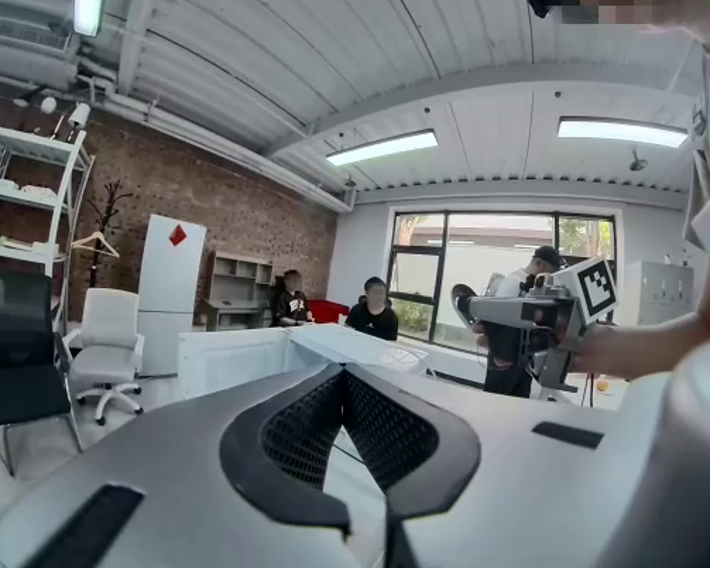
In camera coordinates, the door near 236,359 has a depth of 2.0 feet.
Looking at point 147,322 and point 266,126, the one further back is point 266,126.
The estimated depth of point 401,116 from the camera is 5.8 feet.
Point 250,177 lies at roughly 8.5 feet from the camera.
Point 514,214 appears at a camera distance of 9.1 feet.
Comparing point 160,249 and point 402,178, the more distant object is point 402,178.
